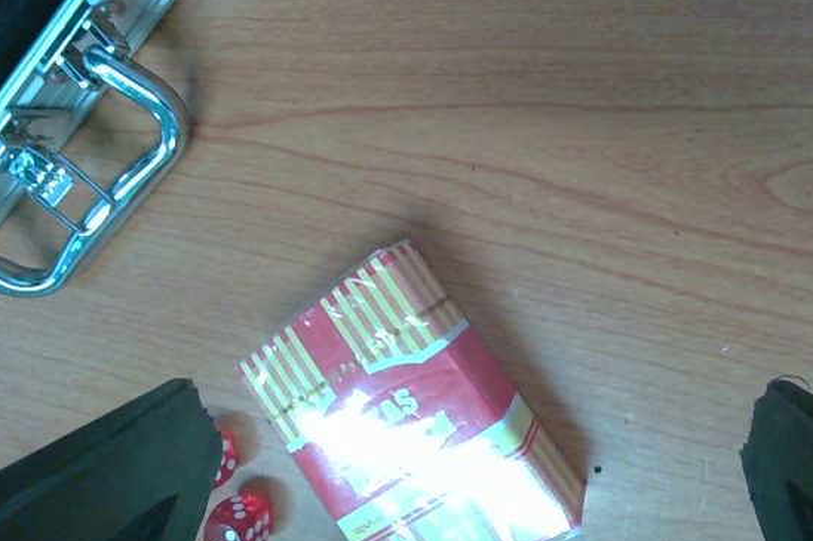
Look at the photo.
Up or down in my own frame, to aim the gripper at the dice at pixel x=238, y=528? Down.
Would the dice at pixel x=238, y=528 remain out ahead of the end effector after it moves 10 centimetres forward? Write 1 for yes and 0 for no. 0
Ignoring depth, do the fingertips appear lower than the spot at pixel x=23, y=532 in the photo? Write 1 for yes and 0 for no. 0.
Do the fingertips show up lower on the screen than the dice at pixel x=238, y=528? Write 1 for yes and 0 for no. 0.
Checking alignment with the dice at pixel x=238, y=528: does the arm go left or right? Left.
